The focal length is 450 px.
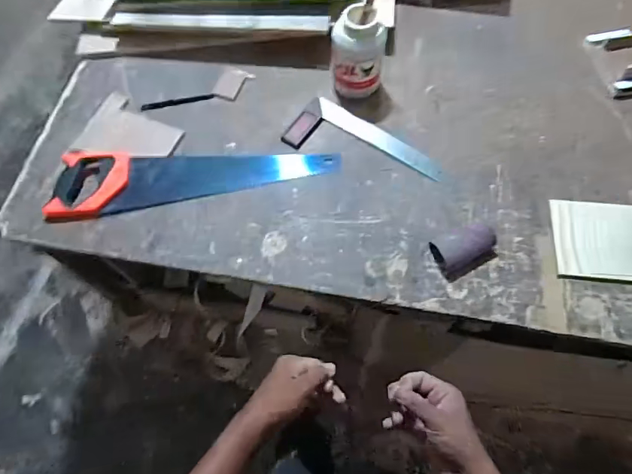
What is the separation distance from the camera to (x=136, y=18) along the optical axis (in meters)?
0.933

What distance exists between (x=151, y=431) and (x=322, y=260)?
102.3 cm

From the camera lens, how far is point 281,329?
1400 millimetres

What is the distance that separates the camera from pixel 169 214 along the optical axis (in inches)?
32.25

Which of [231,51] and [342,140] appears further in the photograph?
[231,51]

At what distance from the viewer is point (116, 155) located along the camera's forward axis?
33.22 inches

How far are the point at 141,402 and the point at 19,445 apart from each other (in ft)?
1.233

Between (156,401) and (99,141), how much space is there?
3.031ft

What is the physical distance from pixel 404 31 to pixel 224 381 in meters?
1.150

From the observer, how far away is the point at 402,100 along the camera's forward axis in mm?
906

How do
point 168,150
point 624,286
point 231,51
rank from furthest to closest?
1. point 231,51
2. point 168,150
3. point 624,286

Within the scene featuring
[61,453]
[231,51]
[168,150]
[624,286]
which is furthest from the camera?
[61,453]

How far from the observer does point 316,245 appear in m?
0.777

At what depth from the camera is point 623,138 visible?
838 millimetres

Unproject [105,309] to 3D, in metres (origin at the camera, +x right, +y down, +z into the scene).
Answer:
(-0.726, 0.251, 1.560)

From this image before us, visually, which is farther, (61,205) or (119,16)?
(119,16)

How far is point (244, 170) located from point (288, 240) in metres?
0.164

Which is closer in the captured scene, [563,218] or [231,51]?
[563,218]

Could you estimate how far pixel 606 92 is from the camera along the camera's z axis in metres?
0.869

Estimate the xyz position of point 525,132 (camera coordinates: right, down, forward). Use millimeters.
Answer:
(388, -195, 837)

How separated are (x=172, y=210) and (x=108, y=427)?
3.202ft

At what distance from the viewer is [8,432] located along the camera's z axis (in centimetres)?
141.1

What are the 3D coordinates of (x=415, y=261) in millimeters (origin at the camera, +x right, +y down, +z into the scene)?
(169, 41, 764)
